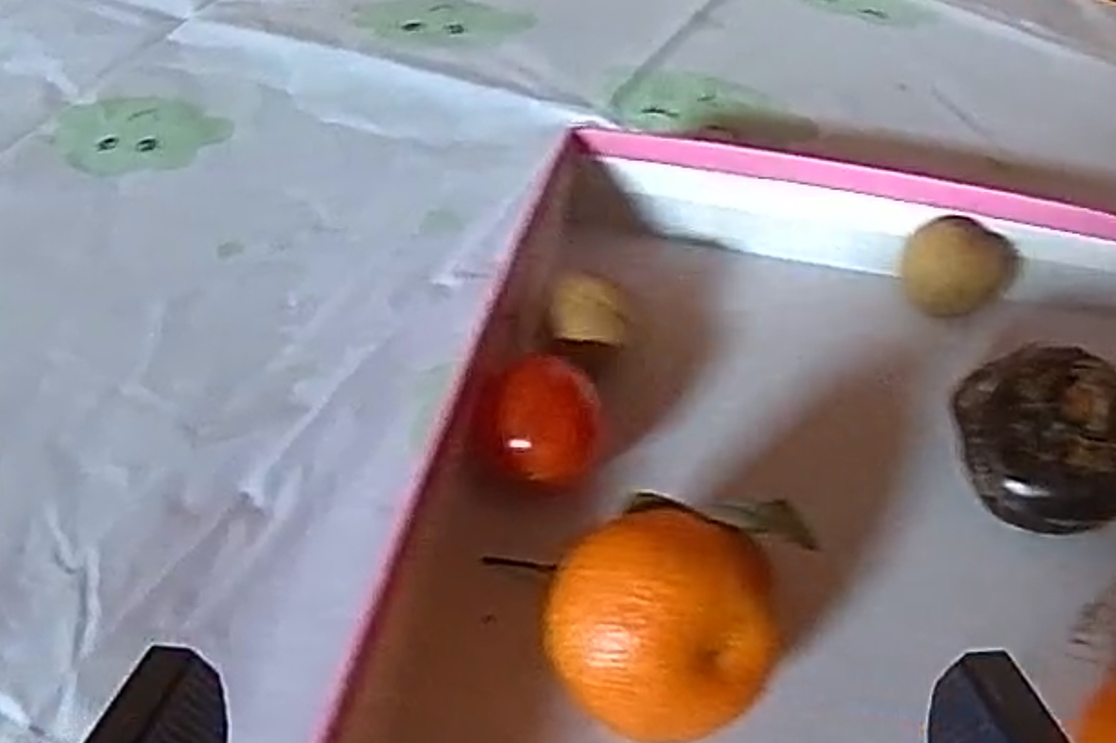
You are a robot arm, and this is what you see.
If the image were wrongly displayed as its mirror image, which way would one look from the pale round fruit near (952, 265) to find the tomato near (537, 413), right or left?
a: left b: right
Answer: b
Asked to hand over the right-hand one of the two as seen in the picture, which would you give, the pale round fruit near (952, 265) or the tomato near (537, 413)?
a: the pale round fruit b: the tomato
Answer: a
